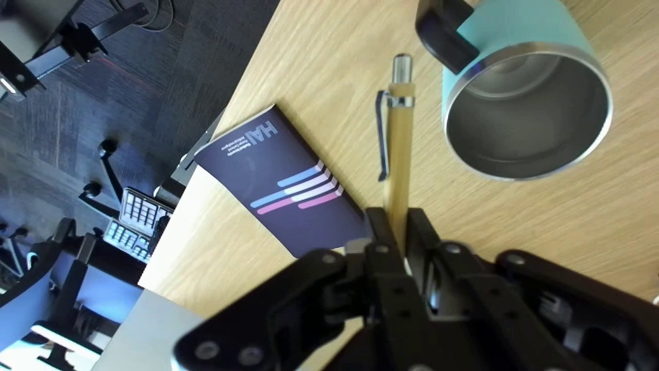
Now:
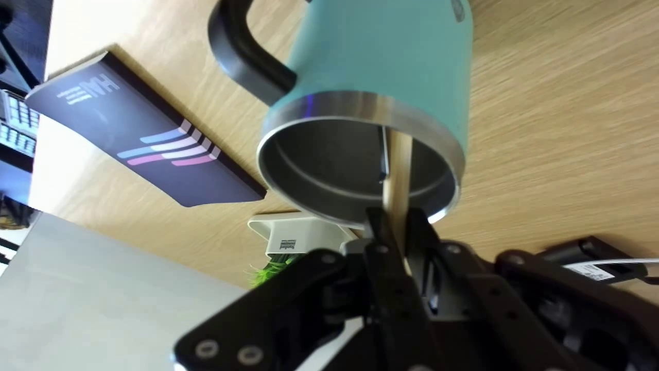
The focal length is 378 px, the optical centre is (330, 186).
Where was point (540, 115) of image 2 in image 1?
[640, 108]
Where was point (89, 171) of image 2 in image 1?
[213, 232]
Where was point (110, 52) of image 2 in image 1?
[276, 104]
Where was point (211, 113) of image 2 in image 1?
[343, 150]
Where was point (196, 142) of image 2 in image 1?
[327, 179]
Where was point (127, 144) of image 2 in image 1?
[264, 191]
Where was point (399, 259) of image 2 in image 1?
on the gripper
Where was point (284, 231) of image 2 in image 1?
hidden
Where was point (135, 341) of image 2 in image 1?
out of view
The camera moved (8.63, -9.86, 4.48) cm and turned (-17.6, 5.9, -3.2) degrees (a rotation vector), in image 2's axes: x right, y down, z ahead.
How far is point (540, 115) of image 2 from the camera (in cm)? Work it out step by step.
Same point in image 1: (640, 108)
Lens distortion: small
Corrected for the turn = (640, 108) rotated by (17.6, -5.9, 3.2) degrees = (615, 4)
Parallax in y = 4 - 115 = -111 px
Pixels from centre = 4 - 186 = -182 px
Depth = (focal length * move down - pixels from centre * move ahead) / parallax = (378 * (-9.86) - (-182) * 4.48) / (-111) = (-3727.08 - (-815.36)) / (-111) = -2911.72 / (-111) = 26.2 cm
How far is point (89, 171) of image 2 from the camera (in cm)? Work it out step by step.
Same point in image 1: (213, 232)
Lens distortion: small
Corrected for the turn = (213, 232) rotated by (17.6, -5.9, 3.2) degrees = (167, 106)
Parallax in x = 167 - 89 = 78 px
Pixels from centre = 167 - 330 = -163 px
Depth = (focal length * move right - pixels from centre * move ahead) / parallax = (378 * 8.63 - (-163) * 4.48) / 78 = (3262.14 - (-730.24)) / 78 = 3992.38 / 78 = 51.2 cm
